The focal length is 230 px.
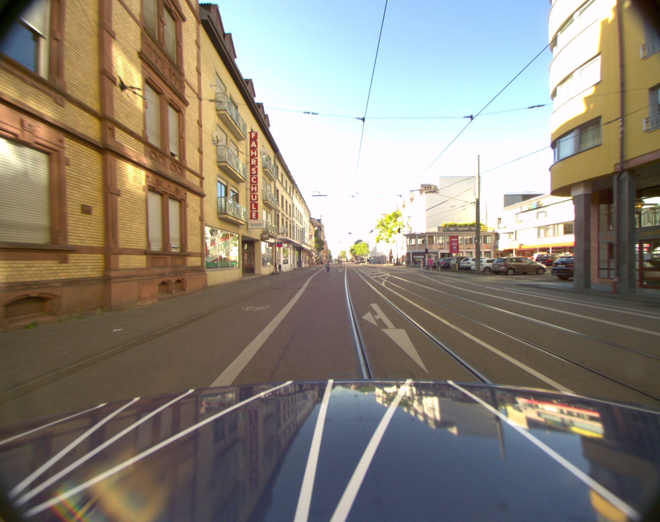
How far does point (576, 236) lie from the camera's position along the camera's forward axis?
36.6 feet

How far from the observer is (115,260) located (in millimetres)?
6717

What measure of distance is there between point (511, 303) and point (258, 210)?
617 inches

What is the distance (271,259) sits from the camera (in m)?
24.5

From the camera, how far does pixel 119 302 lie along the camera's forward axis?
6.61 meters

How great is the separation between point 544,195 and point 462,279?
30.5 metres

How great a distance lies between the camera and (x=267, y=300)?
34.0ft

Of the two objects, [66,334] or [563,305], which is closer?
[66,334]

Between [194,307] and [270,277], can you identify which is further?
[270,277]

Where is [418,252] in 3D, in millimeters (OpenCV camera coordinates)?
(16796, -2188, 44358)

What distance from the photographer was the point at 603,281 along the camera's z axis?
40.9ft

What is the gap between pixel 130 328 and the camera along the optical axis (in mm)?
5576

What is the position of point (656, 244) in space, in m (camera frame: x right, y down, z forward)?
(15.59, -0.90, 11.13)

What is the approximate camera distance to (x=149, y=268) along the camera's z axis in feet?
26.0

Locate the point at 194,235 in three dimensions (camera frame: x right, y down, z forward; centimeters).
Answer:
(-619, -127, 1047)

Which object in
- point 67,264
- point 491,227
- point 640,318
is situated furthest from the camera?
point 491,227

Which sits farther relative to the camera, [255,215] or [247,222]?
[255,215]

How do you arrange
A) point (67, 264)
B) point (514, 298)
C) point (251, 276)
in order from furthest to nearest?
point (251, 276)
point (514, 298)
point (67, 264)

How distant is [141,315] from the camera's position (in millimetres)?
6797

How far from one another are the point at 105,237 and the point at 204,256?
4.82 metres

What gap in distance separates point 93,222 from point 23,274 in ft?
6.38

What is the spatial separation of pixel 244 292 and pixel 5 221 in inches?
306

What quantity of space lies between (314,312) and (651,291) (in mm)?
15380
